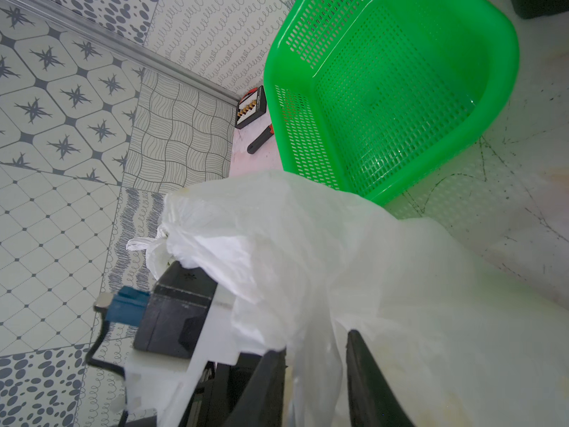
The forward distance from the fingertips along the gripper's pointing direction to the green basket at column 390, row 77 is 13.3in.
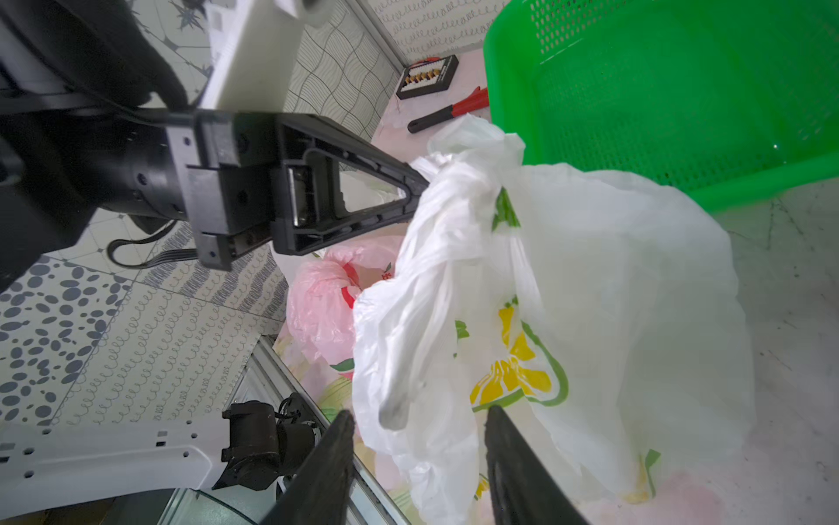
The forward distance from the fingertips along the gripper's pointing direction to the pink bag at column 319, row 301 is 7.1in.
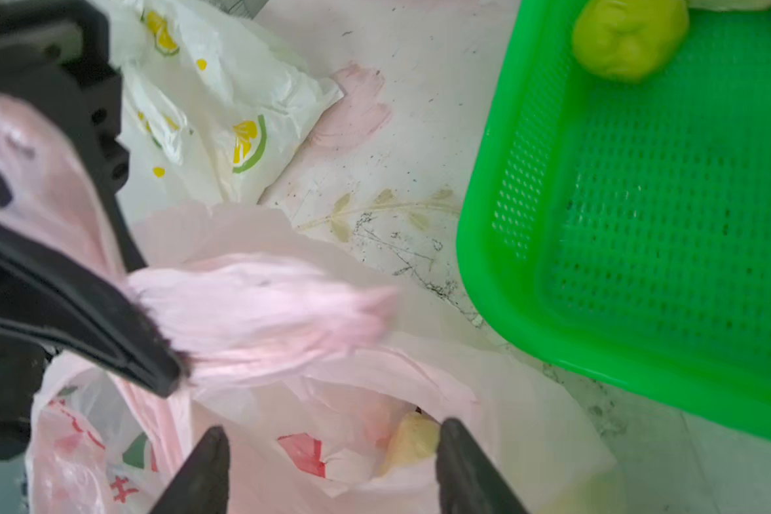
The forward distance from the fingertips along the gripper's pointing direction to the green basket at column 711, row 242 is 7.4in.
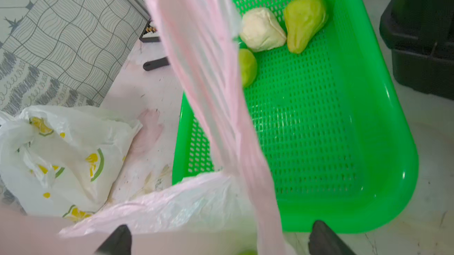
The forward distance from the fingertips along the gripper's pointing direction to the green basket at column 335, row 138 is 8.0in.
